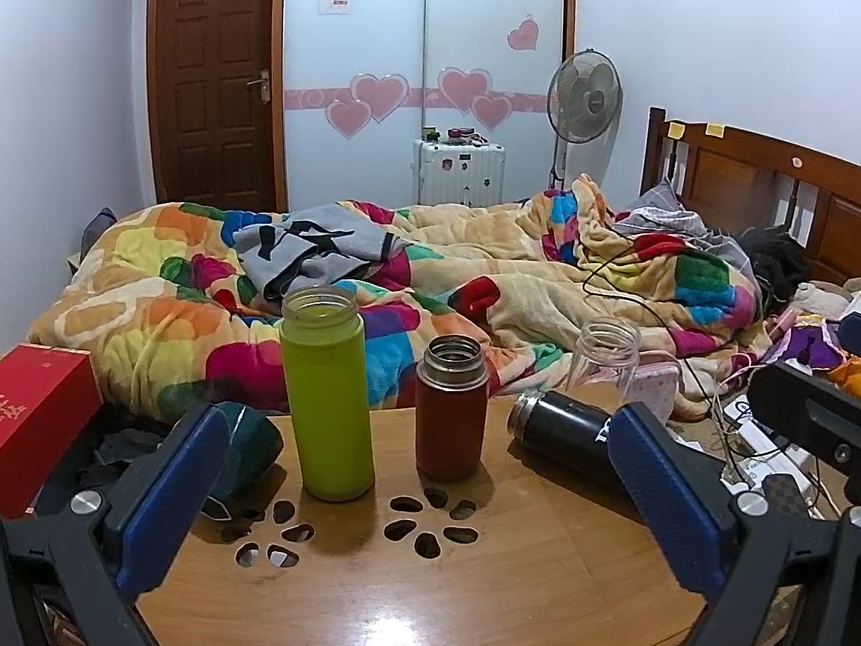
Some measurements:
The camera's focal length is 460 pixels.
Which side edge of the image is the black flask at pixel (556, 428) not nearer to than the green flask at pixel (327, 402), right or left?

left

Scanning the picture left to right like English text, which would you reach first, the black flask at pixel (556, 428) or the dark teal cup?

the dark teal cup

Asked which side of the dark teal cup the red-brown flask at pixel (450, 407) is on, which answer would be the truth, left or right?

right

